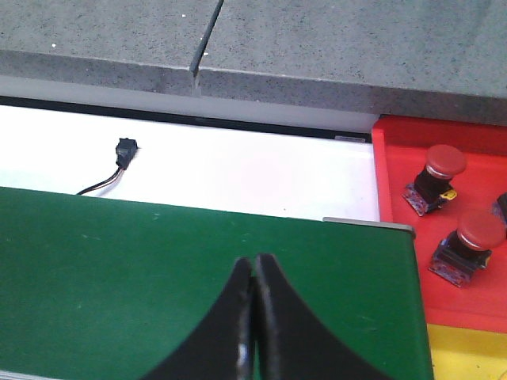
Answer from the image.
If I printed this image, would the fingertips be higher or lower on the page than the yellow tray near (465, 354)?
Higher
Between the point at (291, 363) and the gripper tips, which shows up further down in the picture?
The point at (291, 363)
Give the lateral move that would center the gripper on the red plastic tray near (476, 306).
Right by 8.0 inches
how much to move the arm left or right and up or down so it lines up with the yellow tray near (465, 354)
Right by 7.0 inches, then down by 7.3 inches
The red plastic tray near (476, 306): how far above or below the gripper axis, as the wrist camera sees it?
Down by 6.4 inches
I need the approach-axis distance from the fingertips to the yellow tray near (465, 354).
6.5 inches
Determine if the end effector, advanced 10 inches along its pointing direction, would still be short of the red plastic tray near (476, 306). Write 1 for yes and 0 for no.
0
